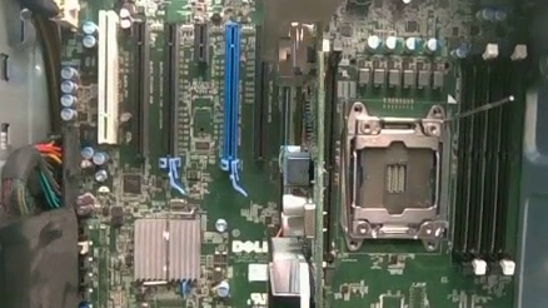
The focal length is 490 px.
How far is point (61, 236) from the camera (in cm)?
29.1
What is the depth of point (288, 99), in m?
0.334
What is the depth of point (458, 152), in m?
0.347
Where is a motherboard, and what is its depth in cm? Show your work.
Position in the image: (193, 130)
Edge pixels: (80, 147), (517, 161)
Apparent span = √((517 − 80)² + (161 − 147)²) = 437 px
True span ≈ 30.3 cm
Distance from the camera = focal length × true span / apparent span = 490 × 30.3 / 437 = 34.0 cm
